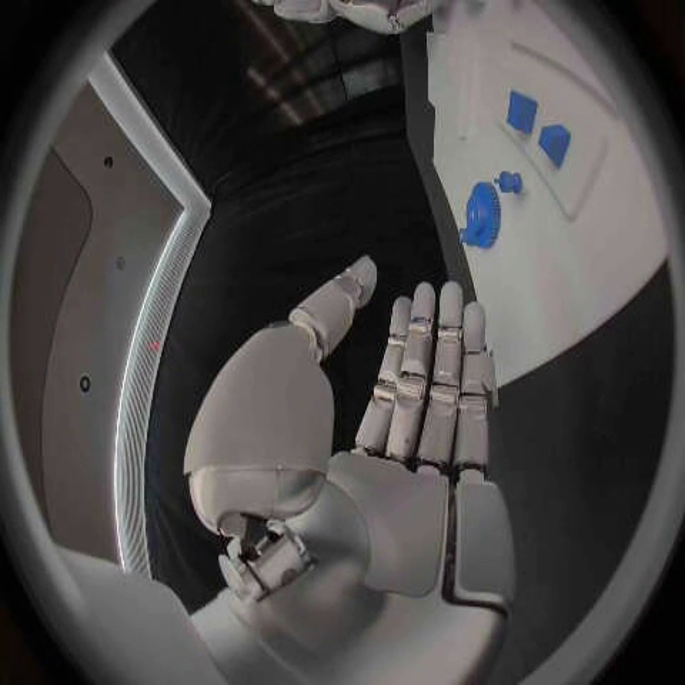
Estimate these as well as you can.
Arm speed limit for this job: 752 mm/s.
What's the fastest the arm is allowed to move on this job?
752 mm/s

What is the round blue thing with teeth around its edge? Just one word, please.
Gear

How far away from the viewer does pixel (358, 224) sit?
The depth is 66.4 cm.

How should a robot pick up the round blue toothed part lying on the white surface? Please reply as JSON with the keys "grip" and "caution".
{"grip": "close the fingers gently around the outer rim", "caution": "avoid squeezing hard on the teeth or knocking the small blue part beside it"}

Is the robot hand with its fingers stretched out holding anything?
No, the hand is empty.

Are the camera and the spot at pixel (481, 213) less than 7 cm apart? (Y/N)
N.

